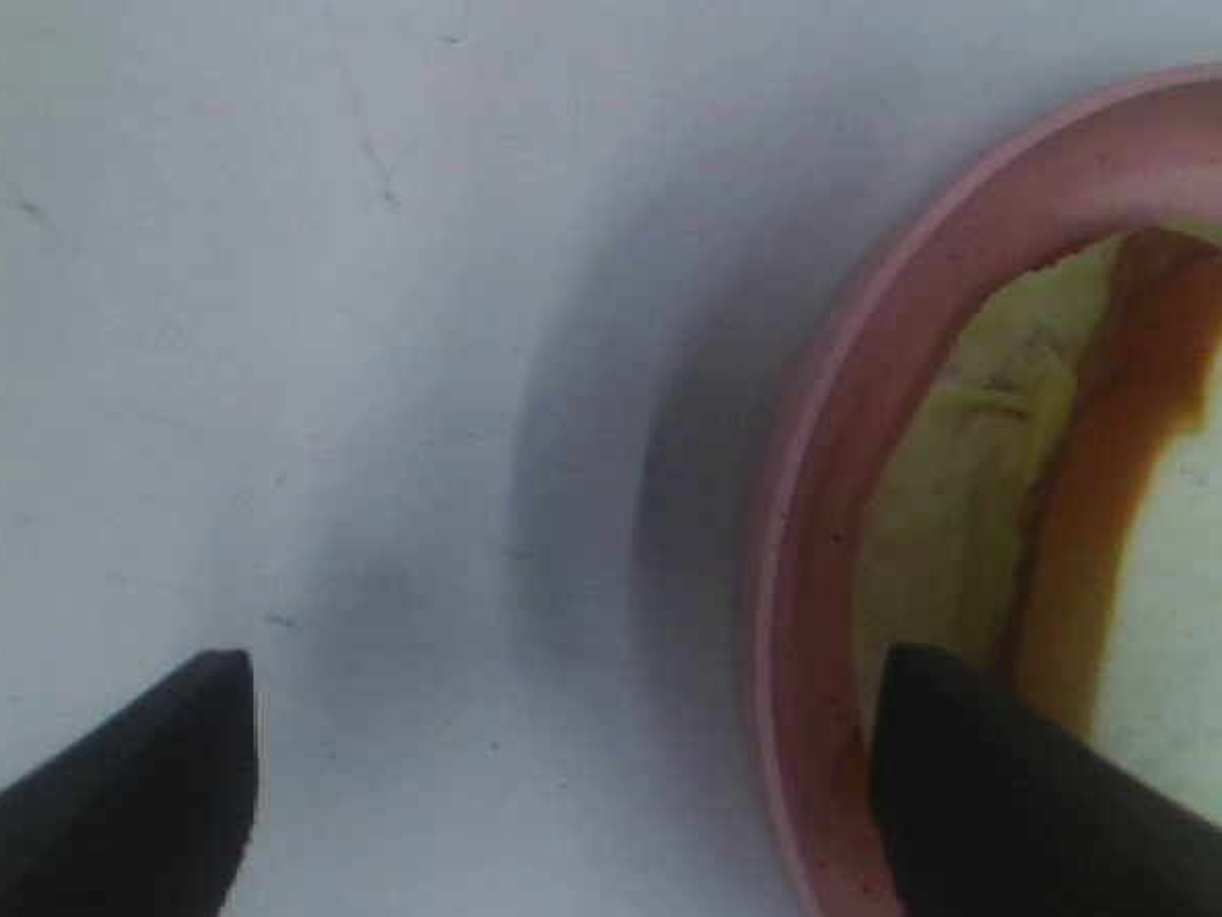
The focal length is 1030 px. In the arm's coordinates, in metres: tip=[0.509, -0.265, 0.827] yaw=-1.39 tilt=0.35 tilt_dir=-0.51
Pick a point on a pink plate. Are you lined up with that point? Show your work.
Pink plate: at (1132, 155)
Where the gripper would land: (463, 579)
Gap right in the image ≈ 0.125 m
Gap up in the image ≈ 0.082 m
Image right, in the arm's axes = (cos(yaw), sin(yaw)) = (cos(-1.39), sin(-1.39)) = (0.180, -0.984)
Image up, in the arm's axes = (-sin(yaw), cos(yaw)) = (0.984, 0.180)
Move = gap right × image right + gap up × image up = 0.125 × (0.180, -0.984) + 0.082 × (0.984, 0.180) = (0.103, -0.108) m
New position = tip + move = (0.509, -0.265) + (0.103, -0.108) = (0.612, -0.373) m
Length of the move = √(0.103² + (-0.108)²) = 0.149 m
Lined up (within 0.02 m)? 0.149 ≥ 0.02, so no
